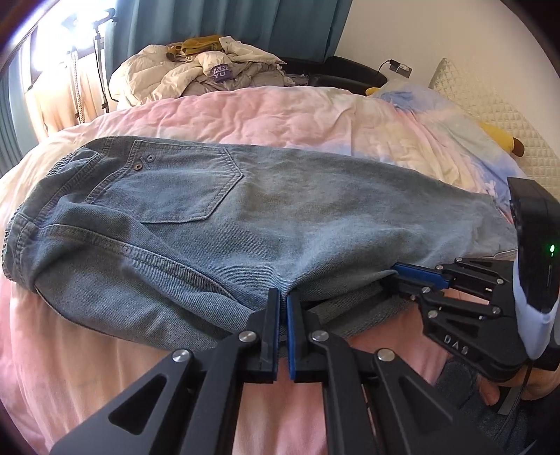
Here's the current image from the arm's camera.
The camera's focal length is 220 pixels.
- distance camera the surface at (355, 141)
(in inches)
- approx. 16.4in
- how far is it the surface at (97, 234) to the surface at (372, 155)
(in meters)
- approx. 0.479m
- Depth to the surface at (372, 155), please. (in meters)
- approx. 0.409m
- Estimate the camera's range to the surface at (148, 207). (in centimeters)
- approx. 18.0cm
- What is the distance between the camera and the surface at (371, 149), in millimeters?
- approx. 425mm
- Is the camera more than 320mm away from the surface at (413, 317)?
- no
